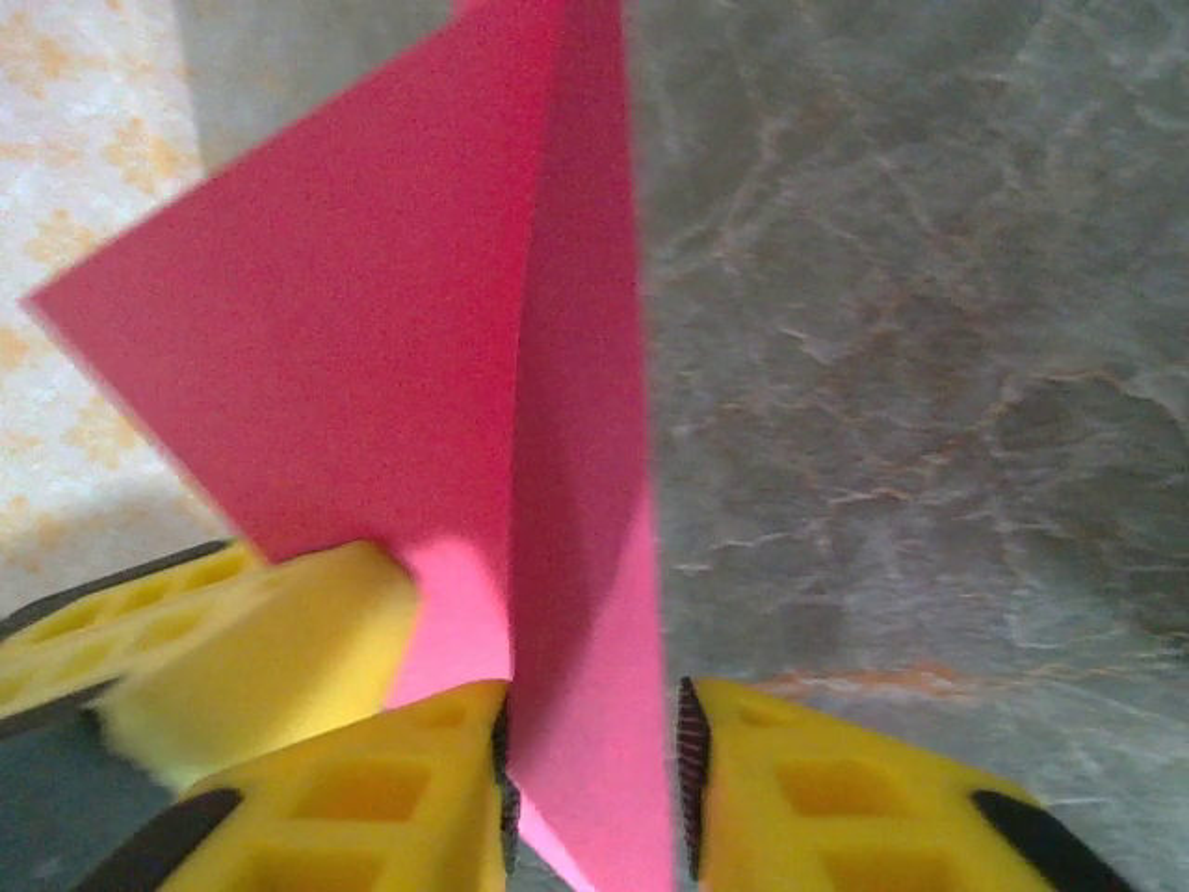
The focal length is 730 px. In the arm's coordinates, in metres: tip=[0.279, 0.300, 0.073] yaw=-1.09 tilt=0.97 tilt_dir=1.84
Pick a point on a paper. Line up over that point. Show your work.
Paper: at (374, 333)
Where the gripper would land: (878, 591)
Offset right in the picture ≈ -0.031 m
Offset up in the picture ≈ 0.047 m
Picture right, in the arm's axes = (cos(yaw), sin(yaw)) = (cos(-1.09), sin(-1.09)) = (0.462, -0.887)
Picture up, in the arm's axes = (-sin(yaw), cos(yaw)) = (0.887, 0.462)
Move = offset right × picture right + offset up × picture up = -0.031 × (0.462, -0.887) + 0.047 × (0.887, 0.462) = (0.027, 0.049) m
Goal = tip + move = (0.279, 0.300) + (0.027, 0.049) = (0.306, 0.349) m
Distance to move = √(0.027² + 0.049²) = 0.056 m
Lined up to begin with (within 0.02 m)? 0.056 ≥ 0.02, so no
